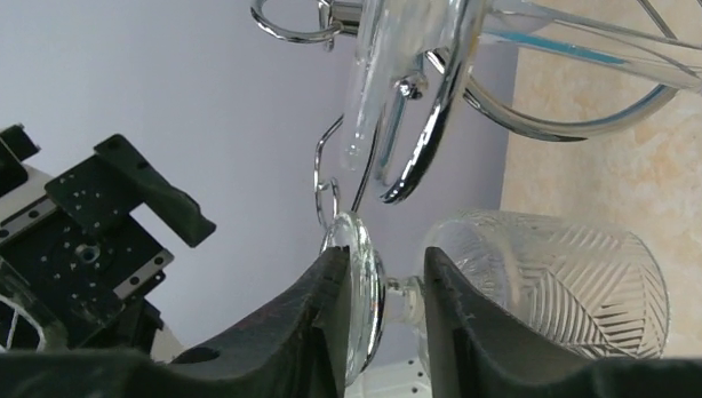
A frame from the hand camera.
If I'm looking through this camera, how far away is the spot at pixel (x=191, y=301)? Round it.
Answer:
The camera sees the spot at pixel (x=191, y=301) at a depth of 87cm.
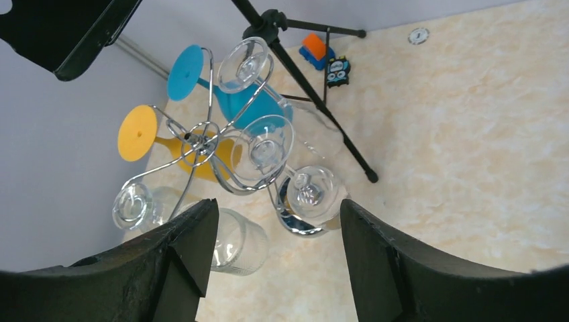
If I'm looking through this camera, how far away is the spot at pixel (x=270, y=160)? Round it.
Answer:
The camera sees the spot at pixel (x=270, y=160) at a depth of 27cm.
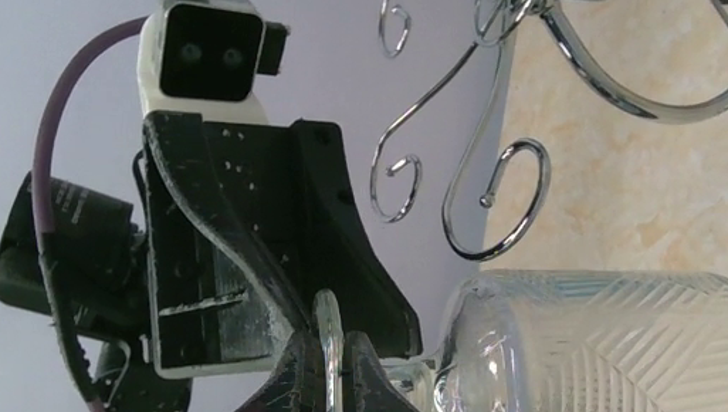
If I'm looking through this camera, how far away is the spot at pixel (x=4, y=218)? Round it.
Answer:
The camera sees the spot at pixel (x=4, y=218) at a depth of 76cm.
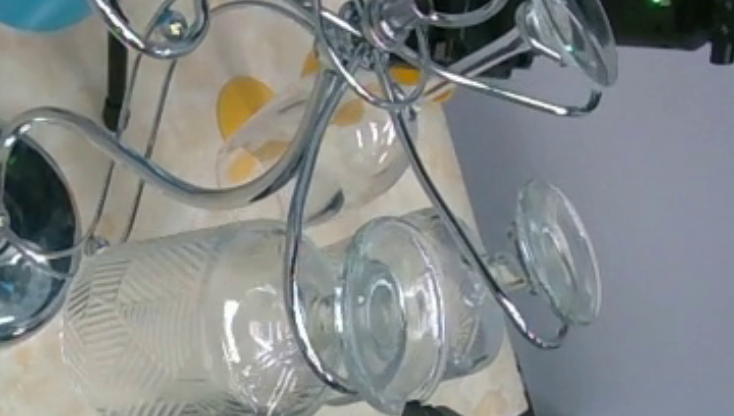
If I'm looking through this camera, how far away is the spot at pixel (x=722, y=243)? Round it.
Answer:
The camera sees the spot at pixel (x=722, y=243) at a depth of 86cm.
